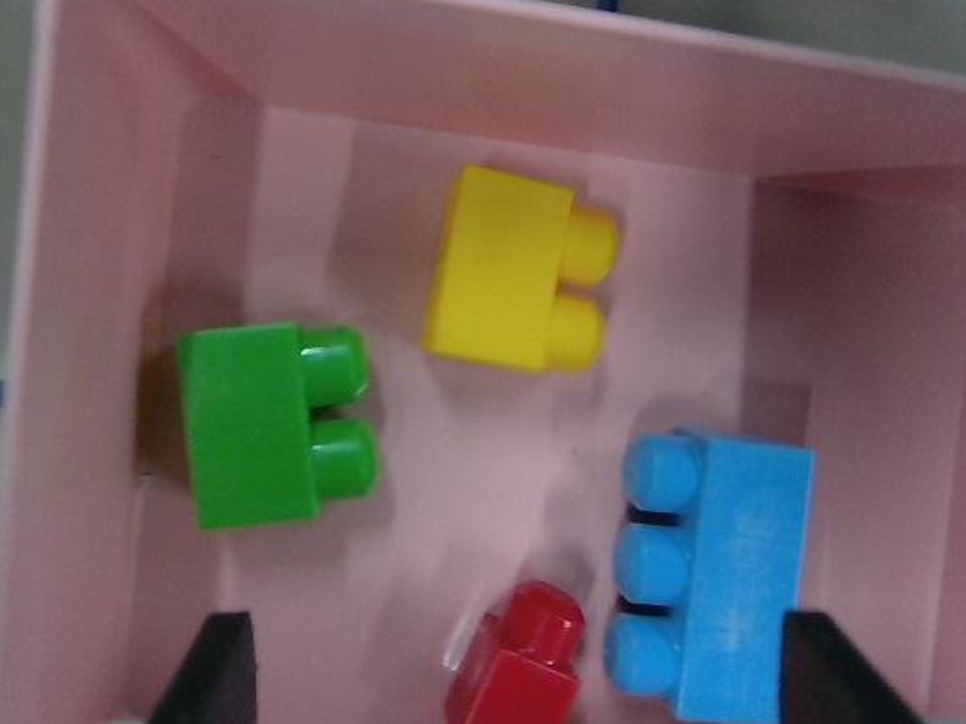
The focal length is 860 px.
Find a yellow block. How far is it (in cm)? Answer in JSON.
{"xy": [519, 236], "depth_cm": 28.1}
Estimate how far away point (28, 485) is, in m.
0.21
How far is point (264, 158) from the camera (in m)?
0.30
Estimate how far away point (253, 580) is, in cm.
30.4
